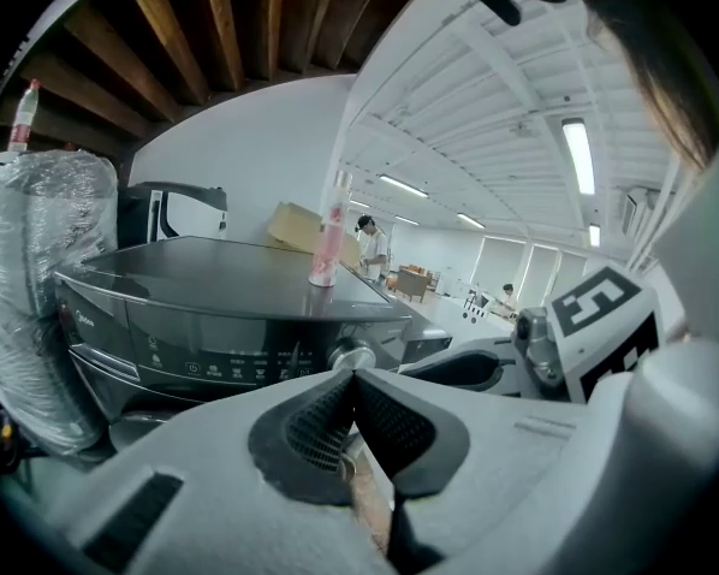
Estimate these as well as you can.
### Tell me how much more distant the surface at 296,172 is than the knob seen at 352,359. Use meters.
1.07

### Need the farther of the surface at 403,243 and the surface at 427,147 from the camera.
surface at 403,243

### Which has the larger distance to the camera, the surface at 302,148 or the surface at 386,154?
surface at 386,154

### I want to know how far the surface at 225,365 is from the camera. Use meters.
0.17

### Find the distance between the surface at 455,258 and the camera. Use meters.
5.59

